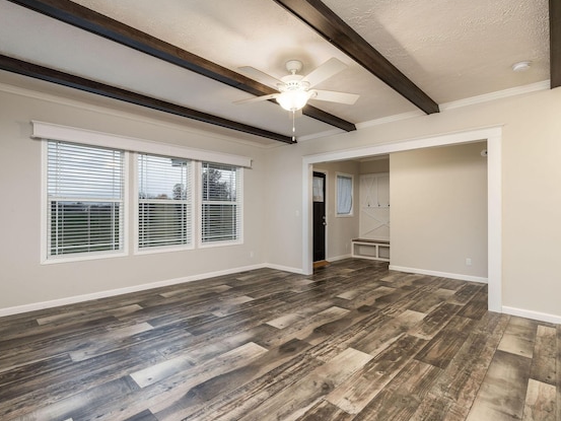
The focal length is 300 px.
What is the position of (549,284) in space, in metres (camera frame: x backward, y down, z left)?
(-3.48, 0.82, -2.99)

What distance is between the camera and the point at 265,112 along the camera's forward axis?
426 centimetres

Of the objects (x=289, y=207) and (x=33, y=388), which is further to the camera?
(x=289, y=207)

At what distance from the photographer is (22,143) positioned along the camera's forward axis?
11.4 feet

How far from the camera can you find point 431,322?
340 centimetres

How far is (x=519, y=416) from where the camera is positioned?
6.16 feet

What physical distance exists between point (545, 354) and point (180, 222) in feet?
15.8

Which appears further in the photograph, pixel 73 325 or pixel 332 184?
pixel 332 184

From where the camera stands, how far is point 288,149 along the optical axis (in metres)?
6.10

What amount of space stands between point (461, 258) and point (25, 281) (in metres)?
6.62

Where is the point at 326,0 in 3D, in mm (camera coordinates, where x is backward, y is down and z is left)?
(-2046, -1425, -305)

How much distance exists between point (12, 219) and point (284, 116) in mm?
3690

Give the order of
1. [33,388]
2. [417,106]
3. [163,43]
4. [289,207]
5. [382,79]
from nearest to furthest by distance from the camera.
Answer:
[33,388]
[163,43]
[382,79]
[417,106]
[289,207]

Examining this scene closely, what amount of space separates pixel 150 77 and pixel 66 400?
294 cm

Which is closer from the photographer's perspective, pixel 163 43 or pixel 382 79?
pixel 163 43

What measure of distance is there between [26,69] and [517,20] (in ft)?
14.0

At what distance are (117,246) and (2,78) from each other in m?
2.37

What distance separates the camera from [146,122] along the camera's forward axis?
15.0 feet

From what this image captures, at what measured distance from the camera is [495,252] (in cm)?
377

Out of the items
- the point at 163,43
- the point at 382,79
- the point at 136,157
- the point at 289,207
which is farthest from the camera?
the point at 289,207

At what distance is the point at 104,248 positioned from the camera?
421cm

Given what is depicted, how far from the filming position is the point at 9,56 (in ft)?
8.81

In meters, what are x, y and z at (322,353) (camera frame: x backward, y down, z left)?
(-2.62, 1.24, -0.35)
